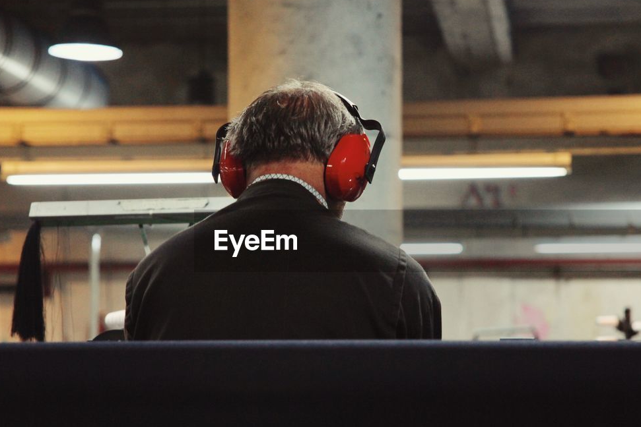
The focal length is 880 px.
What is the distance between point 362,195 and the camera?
12.3ft

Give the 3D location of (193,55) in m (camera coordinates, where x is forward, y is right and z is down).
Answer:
(11.49, -1.65, -2.05)

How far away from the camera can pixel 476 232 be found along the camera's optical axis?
49.1ft

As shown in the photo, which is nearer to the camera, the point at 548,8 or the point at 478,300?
the point at 548,8

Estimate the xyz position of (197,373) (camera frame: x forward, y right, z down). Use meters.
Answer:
(0.68, -0.10, 0.12)

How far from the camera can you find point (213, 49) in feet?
37.6

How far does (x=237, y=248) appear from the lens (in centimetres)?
146

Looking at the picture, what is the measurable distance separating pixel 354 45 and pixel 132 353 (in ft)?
10.7

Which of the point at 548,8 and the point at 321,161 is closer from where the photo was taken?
the point at 321,161

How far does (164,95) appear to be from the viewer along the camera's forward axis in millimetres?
11467

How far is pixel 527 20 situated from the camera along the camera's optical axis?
1072 centimetres

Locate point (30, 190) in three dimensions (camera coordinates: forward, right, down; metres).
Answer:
(12.35, -4.04, -0.33)

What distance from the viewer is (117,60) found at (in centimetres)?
1149

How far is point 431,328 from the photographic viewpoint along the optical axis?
147cm

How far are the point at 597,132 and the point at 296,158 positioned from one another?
8305mm

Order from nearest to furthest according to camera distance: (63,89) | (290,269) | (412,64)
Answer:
(290,269), (63,89), (412,64)

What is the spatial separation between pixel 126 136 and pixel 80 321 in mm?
6672

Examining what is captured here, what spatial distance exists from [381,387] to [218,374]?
0.42 ft

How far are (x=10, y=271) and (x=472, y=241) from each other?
8028 mm

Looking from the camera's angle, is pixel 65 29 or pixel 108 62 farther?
pixel 108 62

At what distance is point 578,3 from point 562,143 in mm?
1796

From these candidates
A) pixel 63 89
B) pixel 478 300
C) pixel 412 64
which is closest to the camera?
pixel 63 89

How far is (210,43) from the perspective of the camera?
11.5m
